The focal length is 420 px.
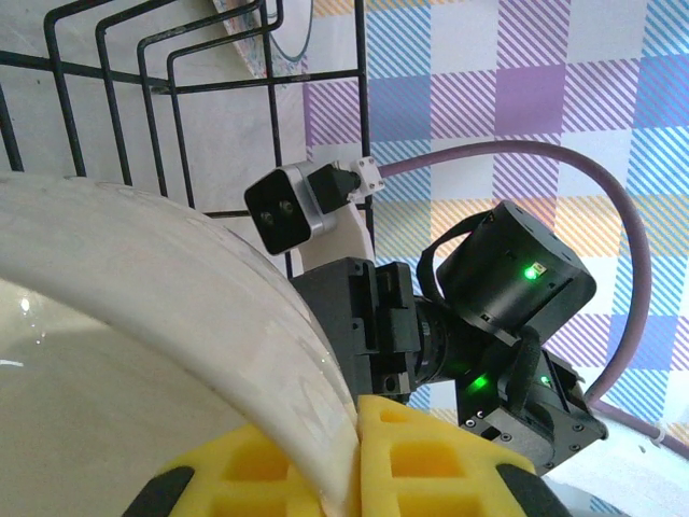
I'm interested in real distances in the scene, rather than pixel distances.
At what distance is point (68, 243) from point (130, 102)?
0.20m

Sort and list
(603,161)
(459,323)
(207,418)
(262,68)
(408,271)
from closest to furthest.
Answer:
(207,418), (408,271), (459,323), (262,68), (603,161)

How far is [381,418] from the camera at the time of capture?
0.08m

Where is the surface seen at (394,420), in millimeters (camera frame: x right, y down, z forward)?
(10, 30, 79)

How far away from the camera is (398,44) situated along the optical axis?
586 millimetres

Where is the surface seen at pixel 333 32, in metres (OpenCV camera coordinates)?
(-0.007, -0.322, 0.597)

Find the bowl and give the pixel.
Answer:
(129,323)

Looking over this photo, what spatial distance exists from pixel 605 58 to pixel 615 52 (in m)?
0.01

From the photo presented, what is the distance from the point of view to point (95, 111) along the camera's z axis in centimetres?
19.5

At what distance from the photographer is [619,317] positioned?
0.62 meters

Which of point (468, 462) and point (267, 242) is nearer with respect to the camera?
point (468, 462)

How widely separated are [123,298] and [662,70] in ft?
2.30

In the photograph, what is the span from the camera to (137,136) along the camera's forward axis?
0.23 meters

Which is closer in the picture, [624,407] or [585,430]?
[585,430]

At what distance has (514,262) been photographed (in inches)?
8.72

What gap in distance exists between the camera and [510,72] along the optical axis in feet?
1.87

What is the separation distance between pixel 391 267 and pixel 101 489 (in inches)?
5.34

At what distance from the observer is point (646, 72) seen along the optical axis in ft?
1.77
